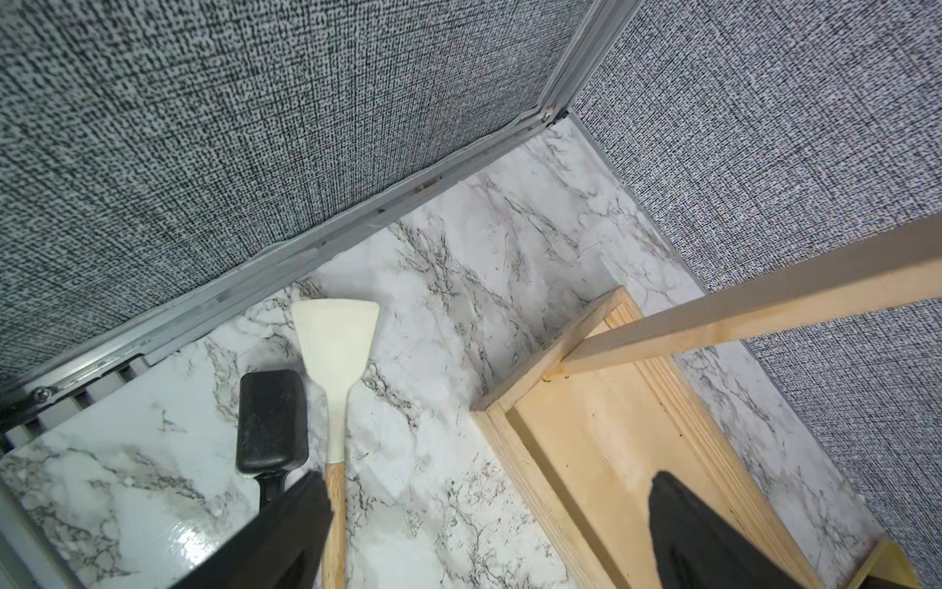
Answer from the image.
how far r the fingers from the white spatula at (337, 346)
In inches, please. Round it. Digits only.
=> 9
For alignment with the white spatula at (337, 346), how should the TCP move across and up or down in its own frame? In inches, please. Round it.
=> 5 to the left, 3 down
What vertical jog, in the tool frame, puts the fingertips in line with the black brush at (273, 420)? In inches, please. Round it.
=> 4 down
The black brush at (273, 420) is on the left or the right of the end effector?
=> left
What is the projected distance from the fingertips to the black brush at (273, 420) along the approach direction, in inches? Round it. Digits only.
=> 5
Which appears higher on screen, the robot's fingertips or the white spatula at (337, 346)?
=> the white spatula at (337, 346)
